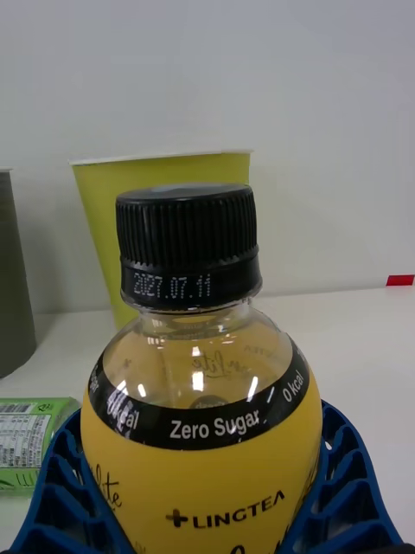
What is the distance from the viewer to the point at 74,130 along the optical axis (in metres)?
0.462

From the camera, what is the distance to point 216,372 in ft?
0.309

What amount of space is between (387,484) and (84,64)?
54.6 cm

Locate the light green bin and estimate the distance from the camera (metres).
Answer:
(97, 208), 0.335 metres

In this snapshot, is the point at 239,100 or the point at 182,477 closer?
the point at 182,477

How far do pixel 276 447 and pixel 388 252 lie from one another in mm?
534

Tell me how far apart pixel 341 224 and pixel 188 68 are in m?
0.313

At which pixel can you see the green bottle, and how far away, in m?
[31, 434], 0.230 m

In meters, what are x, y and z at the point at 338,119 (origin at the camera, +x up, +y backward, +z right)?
(0.220, -0.466, 0.183)

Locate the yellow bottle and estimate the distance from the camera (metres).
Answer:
[203,407], 0.089 metres

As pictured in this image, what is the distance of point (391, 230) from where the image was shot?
1.731 ft

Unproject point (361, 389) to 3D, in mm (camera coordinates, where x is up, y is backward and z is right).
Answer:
(-110, -333, 154)

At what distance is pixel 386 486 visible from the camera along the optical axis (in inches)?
9.34

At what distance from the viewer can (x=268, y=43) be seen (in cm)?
43.0

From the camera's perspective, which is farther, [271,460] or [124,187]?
[124,187]

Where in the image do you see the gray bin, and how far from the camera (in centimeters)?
(13, 277), 39.4 centimeters

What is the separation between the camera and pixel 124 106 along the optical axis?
45.3cm

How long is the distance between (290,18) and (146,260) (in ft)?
1.558

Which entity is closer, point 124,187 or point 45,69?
point 124,187

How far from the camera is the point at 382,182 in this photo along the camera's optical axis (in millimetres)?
500

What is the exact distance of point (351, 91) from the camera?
17.85 inches
